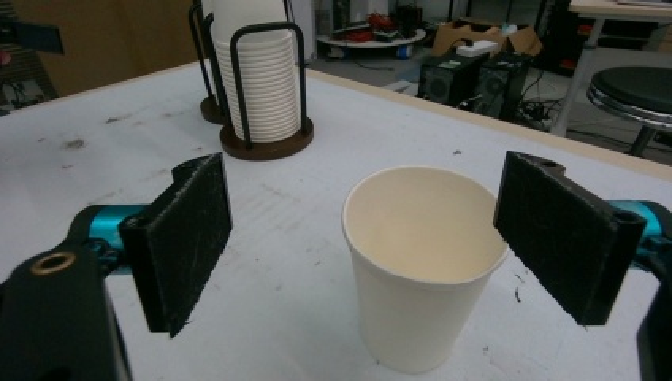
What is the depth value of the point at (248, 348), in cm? roughly 19.7 centimeters
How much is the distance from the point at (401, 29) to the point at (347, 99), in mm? roughly 2935 millimeters
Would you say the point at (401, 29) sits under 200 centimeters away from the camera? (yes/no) no
